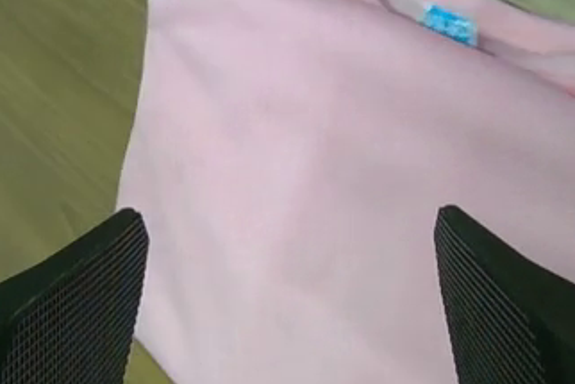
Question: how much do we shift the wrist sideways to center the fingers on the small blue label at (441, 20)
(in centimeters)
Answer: right by 5 centimeters

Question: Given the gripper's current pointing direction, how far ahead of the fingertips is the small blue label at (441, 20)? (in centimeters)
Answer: about 11 centimeters

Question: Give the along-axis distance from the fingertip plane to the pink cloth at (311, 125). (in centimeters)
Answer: about 9 centimeters

